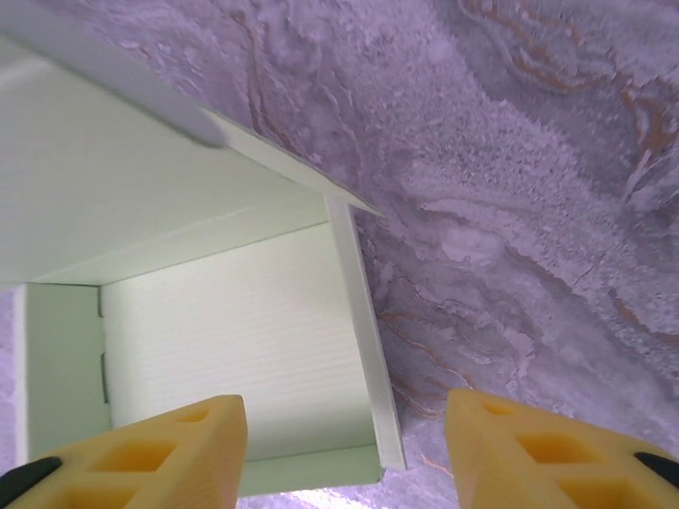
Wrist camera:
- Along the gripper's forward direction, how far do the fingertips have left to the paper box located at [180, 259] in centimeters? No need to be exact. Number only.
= 11
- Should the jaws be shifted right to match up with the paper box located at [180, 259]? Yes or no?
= no
